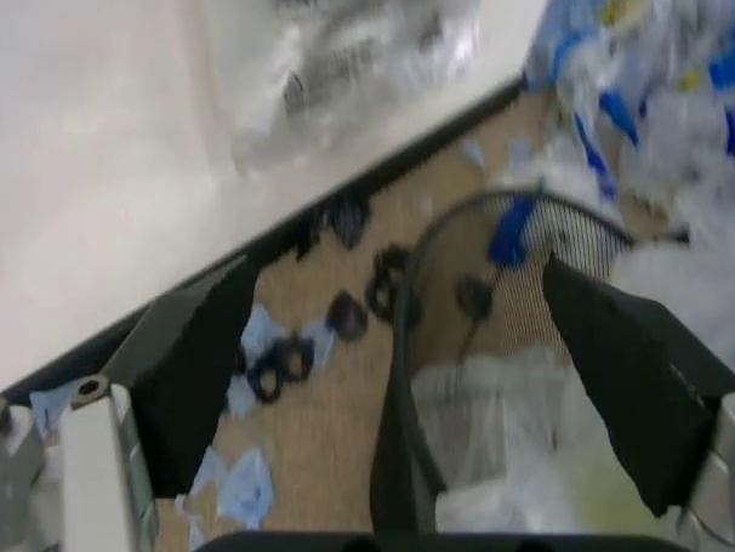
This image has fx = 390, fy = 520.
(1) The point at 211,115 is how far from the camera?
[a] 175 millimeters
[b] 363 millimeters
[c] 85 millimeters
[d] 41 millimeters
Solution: [b]
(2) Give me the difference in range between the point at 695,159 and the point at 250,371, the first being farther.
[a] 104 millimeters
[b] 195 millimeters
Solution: [b]
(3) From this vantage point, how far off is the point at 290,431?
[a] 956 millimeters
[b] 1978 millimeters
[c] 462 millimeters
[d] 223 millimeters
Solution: [c]
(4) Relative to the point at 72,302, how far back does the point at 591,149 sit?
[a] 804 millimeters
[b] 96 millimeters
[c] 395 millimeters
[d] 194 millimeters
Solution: [c]
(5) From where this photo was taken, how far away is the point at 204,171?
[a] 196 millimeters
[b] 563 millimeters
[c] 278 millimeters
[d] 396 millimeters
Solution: [d]
